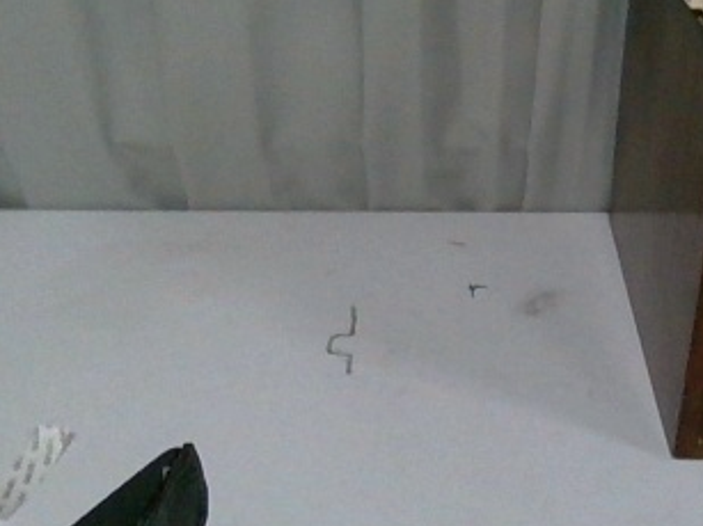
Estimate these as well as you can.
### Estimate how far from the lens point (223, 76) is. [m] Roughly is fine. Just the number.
0.67

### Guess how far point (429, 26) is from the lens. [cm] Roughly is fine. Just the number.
63

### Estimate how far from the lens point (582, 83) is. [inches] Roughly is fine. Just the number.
25

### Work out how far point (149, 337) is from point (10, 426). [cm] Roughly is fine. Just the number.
10

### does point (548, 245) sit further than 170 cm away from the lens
no

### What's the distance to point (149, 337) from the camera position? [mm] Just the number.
598

